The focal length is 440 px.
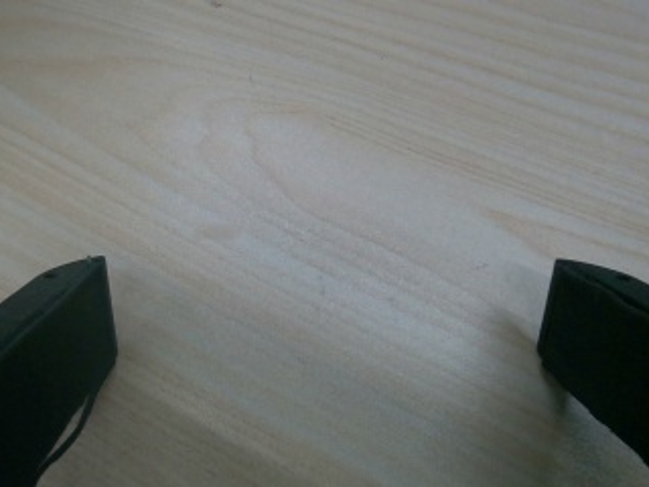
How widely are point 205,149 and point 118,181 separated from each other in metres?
0.025

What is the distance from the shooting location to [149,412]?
0.088 m

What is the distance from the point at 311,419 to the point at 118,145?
8.8 centimetres

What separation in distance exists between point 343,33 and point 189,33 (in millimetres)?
51

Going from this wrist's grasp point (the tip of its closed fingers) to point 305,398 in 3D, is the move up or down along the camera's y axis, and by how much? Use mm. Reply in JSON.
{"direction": "down", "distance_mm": 26}

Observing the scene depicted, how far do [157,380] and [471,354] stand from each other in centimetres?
6.8

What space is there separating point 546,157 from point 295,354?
0.088 metres

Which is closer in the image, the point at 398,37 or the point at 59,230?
the point at 59,230

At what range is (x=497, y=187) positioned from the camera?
120mm

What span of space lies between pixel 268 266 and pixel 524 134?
8.2 cm

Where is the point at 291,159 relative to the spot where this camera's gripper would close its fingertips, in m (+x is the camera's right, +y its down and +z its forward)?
(-0.008, -0.029, 0.007)

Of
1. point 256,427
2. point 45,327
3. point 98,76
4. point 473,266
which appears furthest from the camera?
point 98,76

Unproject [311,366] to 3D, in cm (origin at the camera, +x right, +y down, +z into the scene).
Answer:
(-0.3, 2.6, 9.5)

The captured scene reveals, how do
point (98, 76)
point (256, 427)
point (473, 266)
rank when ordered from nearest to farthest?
1. point (256, 427)
2. point (473, 266)
3. point (98, 76)

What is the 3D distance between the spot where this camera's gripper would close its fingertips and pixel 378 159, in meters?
0.035

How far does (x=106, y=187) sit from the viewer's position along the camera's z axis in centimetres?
11.2

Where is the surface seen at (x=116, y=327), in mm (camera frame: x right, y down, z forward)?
(-47, 19, 95)

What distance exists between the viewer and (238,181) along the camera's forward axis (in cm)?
11.5

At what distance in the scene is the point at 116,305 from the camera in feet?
0.320

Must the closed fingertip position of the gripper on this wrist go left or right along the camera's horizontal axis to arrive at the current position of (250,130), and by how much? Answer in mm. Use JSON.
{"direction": "left", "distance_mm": 20}

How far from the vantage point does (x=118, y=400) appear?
8.8 centimetres

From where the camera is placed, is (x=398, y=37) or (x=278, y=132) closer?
(x=278, y=132)

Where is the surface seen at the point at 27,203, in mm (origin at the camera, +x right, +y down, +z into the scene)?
(-77, -10, 108)

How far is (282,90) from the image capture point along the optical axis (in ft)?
0.432

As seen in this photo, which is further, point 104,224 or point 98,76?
point 98,76

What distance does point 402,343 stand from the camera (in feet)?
0.324

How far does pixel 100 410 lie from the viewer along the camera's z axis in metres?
0.087
